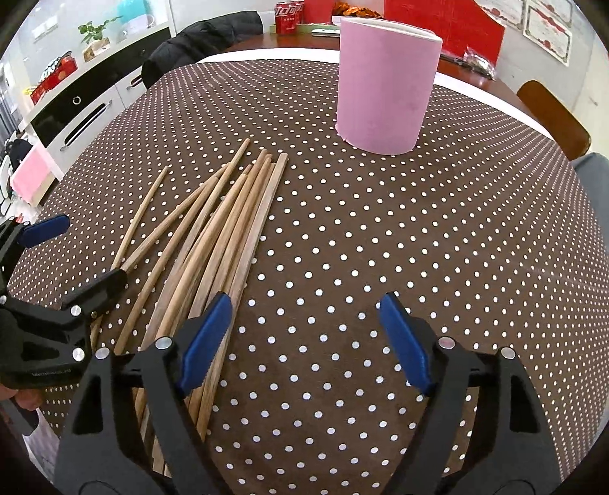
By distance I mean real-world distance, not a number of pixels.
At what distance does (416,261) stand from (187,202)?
168mm

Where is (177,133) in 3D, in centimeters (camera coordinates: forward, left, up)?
(21.5, 14.4, 12.6)

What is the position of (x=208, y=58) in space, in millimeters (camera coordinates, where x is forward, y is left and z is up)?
(372, 219, 422)

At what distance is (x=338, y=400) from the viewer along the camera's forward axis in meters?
0.102

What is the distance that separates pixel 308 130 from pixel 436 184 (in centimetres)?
12.5

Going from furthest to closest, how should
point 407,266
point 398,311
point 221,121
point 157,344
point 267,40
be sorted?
point 267,40
point 221,121
point 407,266
point 398,311
point 157,344

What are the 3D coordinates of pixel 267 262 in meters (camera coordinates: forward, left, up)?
(0.141, 0.022, -0.009)

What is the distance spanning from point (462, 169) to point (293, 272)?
18.0 centimetres

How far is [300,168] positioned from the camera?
0.583 ft

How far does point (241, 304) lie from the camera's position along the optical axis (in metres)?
0.129

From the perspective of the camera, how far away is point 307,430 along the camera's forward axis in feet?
0.308

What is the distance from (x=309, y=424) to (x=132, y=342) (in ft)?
0.388

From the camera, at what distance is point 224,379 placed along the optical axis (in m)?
0.108

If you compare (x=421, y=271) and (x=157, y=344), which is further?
(x=421, y=271)

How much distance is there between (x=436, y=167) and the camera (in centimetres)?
17.6

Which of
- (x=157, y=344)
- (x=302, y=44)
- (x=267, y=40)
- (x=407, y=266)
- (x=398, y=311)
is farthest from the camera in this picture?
(x=267, y=40)

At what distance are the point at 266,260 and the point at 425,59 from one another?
0.575 feet

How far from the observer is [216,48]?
467mm

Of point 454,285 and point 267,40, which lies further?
point 267,40

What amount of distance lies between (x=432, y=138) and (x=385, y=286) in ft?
0.560

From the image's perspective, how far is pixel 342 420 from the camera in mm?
96

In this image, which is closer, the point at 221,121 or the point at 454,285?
the point at 454,285

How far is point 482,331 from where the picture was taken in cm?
11.1
